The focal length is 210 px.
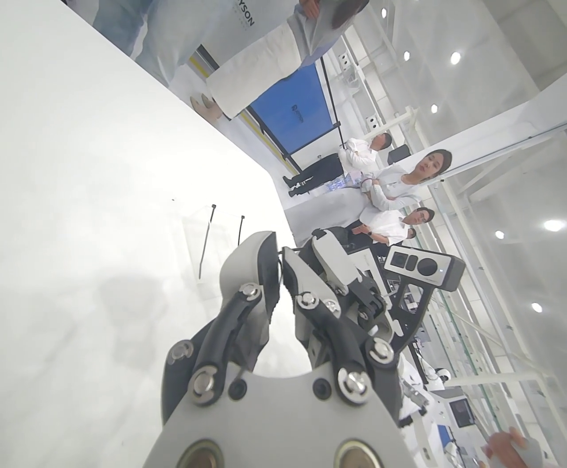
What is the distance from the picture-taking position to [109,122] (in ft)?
0.736

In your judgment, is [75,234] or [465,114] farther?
[465,114]

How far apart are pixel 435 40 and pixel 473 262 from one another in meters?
3.389

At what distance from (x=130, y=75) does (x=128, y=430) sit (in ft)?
1.328

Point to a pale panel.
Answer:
[221, 26]

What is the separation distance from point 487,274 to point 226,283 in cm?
464.0

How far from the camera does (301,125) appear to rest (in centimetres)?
270.7

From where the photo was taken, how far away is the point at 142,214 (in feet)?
0.754

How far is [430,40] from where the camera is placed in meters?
2.699

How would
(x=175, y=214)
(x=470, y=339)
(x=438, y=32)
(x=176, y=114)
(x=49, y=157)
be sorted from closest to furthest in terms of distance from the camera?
1. (x=49, y=157)
2. (x=175, y=214)
3. (x=176, y=114)
4. (x=438, y=32)
5. (x=470, y=339)

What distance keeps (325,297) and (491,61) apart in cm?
376.0

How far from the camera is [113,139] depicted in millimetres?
223

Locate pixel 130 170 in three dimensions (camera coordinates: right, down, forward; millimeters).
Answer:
(-166, -82, 232)

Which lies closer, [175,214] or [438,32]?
[175,214]

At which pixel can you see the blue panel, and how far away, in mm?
(291, 111), 2481 mm

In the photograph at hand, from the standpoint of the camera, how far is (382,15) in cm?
325.2

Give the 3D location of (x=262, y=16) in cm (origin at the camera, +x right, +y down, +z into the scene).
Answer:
(-9.5, -179.1, 155.2)

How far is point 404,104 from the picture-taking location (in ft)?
11.615

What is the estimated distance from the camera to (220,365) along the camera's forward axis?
64 mm
